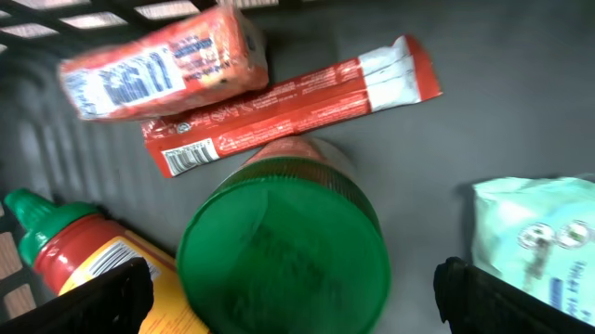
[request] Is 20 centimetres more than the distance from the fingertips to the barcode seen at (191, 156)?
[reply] Yes
